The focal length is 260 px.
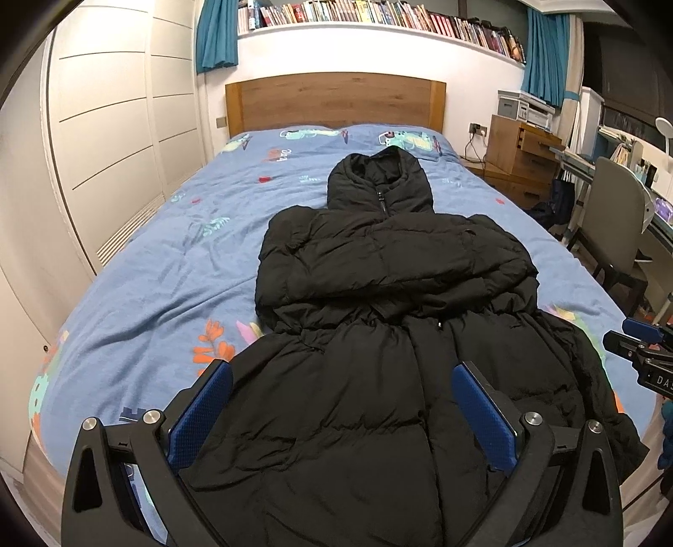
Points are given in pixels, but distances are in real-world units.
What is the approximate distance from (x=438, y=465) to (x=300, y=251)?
1.132ft

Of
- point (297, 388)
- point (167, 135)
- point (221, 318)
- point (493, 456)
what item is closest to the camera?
point (493, 456)

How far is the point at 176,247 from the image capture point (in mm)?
498

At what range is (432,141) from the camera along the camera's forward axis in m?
1.271

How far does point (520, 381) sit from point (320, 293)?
0.888ft

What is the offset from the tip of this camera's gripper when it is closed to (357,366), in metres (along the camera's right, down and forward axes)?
(0.018, 0.046, 0.121)

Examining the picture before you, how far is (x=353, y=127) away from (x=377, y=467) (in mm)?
1565

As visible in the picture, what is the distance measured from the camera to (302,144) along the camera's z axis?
3.774ft

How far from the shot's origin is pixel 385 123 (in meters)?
1.542

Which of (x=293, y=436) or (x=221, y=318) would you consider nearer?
(x=293, y=436)

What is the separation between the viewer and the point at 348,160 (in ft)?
2.082

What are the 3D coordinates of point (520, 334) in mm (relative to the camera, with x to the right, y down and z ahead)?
(250, 67, 293)

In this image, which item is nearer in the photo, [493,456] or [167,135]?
[493,456]

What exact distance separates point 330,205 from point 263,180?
1.297 ft

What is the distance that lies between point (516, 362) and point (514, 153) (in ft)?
5.909

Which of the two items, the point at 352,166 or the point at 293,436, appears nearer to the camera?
the point at 293,436

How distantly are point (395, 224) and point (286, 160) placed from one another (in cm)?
85.1

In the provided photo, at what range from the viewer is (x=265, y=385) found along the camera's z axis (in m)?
0.254

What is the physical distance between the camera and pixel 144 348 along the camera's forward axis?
1.056ft

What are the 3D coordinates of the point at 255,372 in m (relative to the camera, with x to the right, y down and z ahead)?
(-0.096, 0.097, 0.269)

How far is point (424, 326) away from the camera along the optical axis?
312 mm

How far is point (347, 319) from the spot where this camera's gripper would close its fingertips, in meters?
0.204

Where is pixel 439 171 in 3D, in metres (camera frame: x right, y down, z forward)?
(0.431, -0.501, 0.991)

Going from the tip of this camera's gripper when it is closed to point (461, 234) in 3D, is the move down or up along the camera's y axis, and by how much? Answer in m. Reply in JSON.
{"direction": "up", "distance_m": 0.121}

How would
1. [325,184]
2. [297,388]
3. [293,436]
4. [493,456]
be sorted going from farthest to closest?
[325,184] → [297,388] → [293,436] → [493,456]

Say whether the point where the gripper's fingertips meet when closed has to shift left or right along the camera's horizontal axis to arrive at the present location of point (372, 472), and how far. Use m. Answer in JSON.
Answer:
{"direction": "right", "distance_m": 0.028}

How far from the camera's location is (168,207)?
2.528 feet
